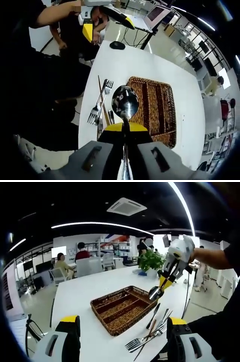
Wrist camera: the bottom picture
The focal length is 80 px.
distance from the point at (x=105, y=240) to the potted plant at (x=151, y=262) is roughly 499.7 centimetres
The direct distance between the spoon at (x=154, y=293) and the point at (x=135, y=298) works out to 25.3 centimetres.
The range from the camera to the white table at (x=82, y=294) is 58.4 centimetres.
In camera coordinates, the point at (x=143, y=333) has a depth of 27.4 centimetres.
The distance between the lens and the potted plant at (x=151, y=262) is 82.5 centimetres.
